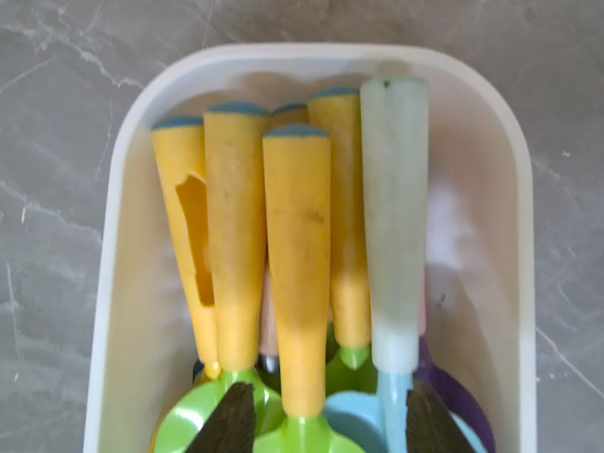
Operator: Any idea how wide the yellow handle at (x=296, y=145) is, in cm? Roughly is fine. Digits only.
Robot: 2
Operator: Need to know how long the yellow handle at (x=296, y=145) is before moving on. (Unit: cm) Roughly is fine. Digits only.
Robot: 10
